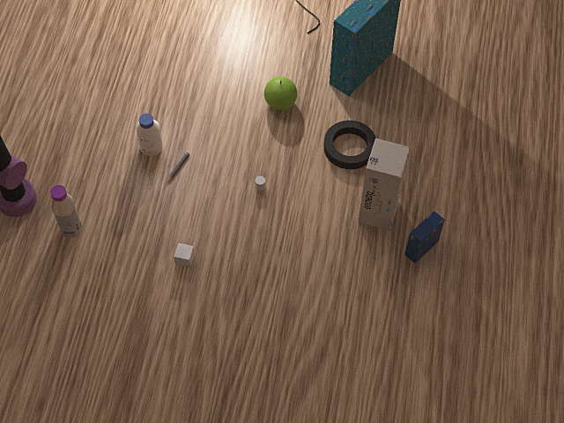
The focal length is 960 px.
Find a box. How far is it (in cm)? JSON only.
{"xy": [382, 183], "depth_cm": 184.9}
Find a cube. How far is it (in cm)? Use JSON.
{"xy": [184, 255], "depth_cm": 191.9}
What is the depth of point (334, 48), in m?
2.071
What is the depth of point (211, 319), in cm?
188.2
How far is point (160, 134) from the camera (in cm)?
205.8
